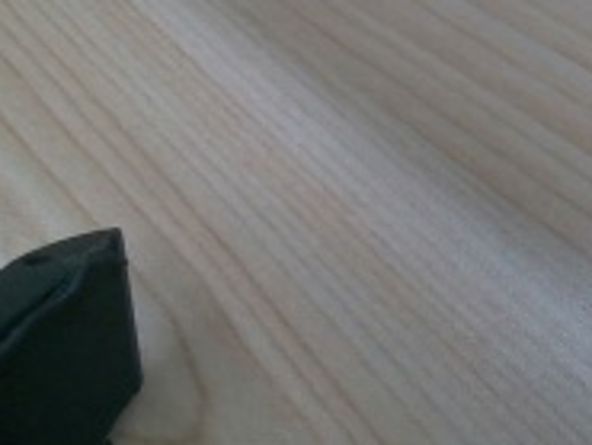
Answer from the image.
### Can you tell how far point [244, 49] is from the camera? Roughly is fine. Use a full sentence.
The z-distance from the camera to point [244, 49] is 5 inches.

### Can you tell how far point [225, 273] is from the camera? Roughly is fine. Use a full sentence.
The z-distance from the camera to point [225, 273] is 4 inches.

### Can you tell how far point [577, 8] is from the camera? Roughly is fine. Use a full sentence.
The z-distance from the camera to point [577, 8] is 5 inches.

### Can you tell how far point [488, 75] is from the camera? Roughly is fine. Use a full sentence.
The z-distance from the camera to point [488, 75] is 5 inches.

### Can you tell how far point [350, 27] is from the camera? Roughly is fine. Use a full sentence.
The z-distance from the camera to point [350, 27] is 5 inches.

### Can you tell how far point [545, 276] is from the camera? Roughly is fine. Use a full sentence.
The z-distance from the camera to point [545, 276] is 4 inches.

